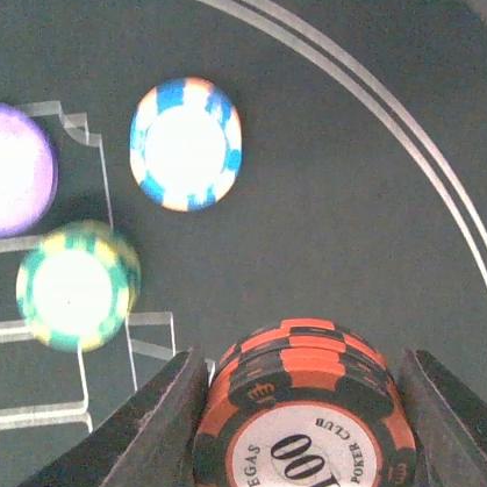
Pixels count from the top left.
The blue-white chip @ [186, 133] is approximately 39 millimeters in width.
